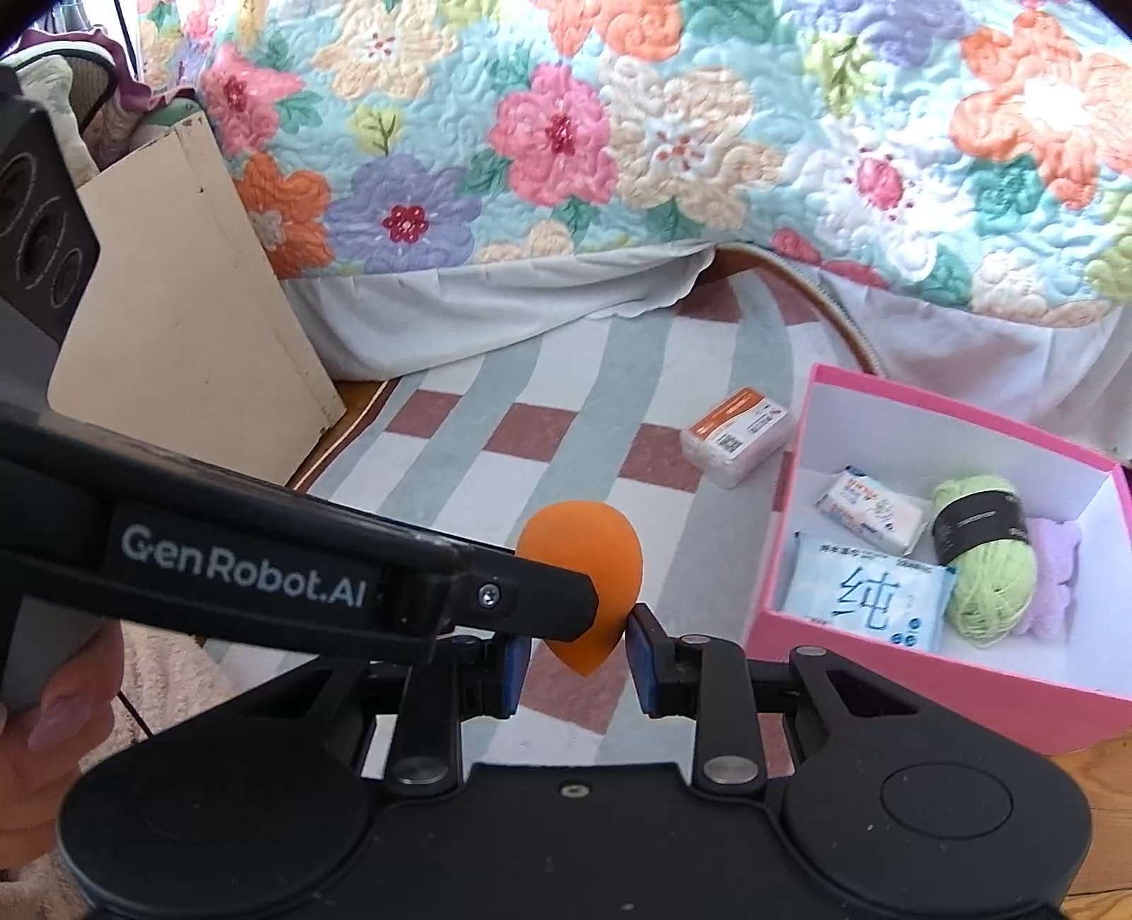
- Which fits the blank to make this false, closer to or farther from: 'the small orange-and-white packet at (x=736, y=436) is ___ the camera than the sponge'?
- closer to
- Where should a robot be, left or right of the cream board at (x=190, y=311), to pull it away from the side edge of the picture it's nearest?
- right
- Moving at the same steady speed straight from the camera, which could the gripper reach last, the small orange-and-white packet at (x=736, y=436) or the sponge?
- the small orange-and-white packet
